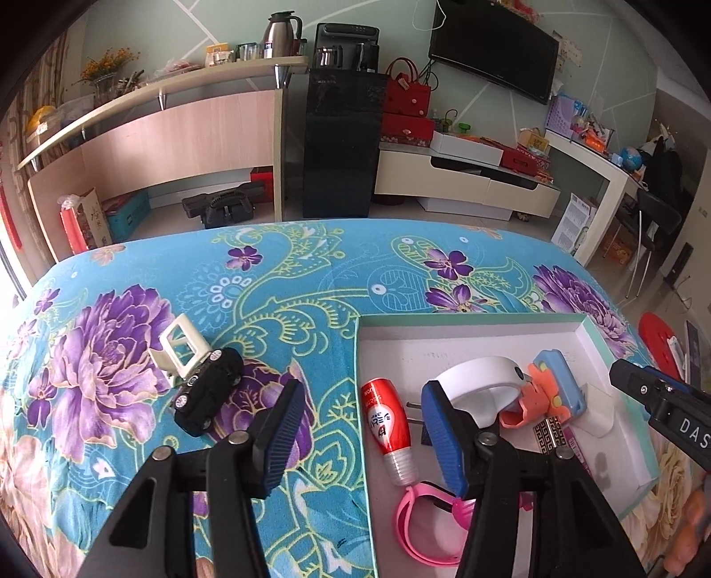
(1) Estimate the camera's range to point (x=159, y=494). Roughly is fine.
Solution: From the lens, point (x=159, y=494) is about 4 centimetres away.
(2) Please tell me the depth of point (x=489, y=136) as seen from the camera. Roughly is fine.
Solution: Point (x=489, y=136) is at a depth of 138 centimetres.
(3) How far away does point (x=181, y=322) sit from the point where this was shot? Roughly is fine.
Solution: In this image, the depth of point (x=181, y=322) is roughly 19 centimetres.
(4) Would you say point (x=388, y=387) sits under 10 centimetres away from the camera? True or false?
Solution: false
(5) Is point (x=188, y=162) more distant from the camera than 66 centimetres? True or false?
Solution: true
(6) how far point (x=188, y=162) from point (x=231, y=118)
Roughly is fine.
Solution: In the real scene, point (x=188, y=162) and point (x=231, y=118) are separated by 32 centimetres, point to point.
